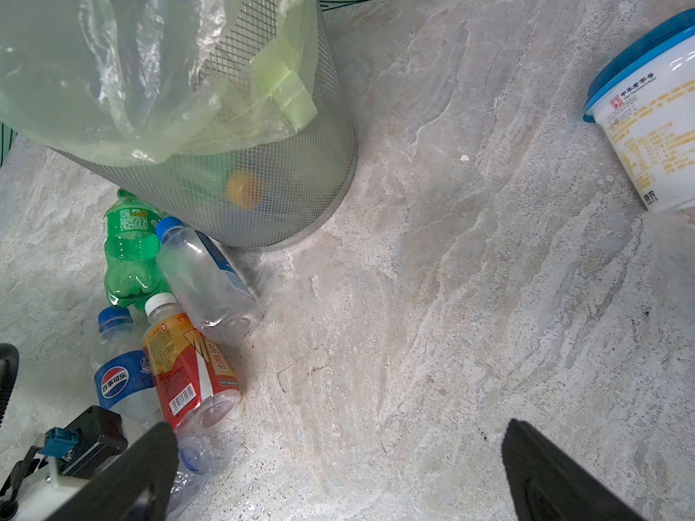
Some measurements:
[request] Let me know whether the surface at (629, 511) is farther from the camera than 100mm.
[reply] nope
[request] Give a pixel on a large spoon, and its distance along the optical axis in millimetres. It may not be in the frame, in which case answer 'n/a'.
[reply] n/a
[request] At which pixel can you see the blue plug, and how far away, in millimetres? It may not be in the frame, in which case answer 'n/a'.
[reply] (59, 443), 225mm
